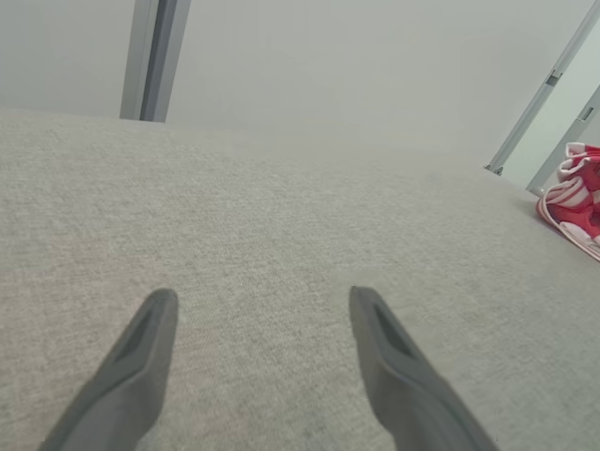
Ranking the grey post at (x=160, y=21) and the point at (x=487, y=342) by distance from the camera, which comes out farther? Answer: I think the grey post at (x=160, y=21).
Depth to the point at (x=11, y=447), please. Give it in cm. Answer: I'd say 8.6cm.
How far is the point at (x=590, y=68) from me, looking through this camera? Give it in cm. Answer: 114.9cm or so.
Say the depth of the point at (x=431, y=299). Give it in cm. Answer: Approximately 20.3cm.
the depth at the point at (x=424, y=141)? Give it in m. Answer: Looks like 1.019m.
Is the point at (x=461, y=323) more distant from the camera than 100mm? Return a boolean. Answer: True
